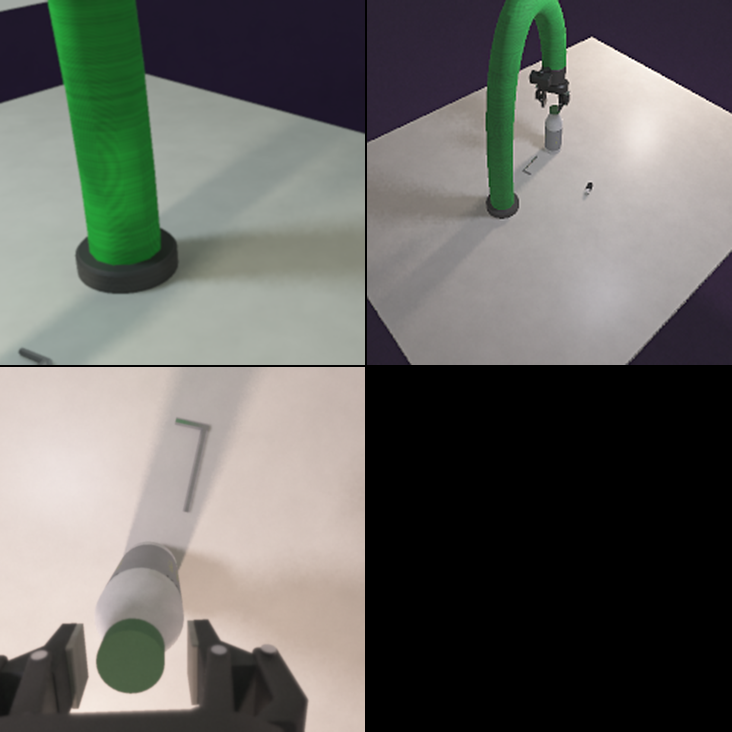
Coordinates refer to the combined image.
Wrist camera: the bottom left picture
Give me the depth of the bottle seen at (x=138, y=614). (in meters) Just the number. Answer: 0.16
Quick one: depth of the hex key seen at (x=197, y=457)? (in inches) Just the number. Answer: 11
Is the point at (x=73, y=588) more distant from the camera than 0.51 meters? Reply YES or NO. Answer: NO
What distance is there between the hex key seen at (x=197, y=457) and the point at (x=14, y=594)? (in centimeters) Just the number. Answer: 21
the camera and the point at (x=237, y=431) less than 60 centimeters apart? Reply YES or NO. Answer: YES
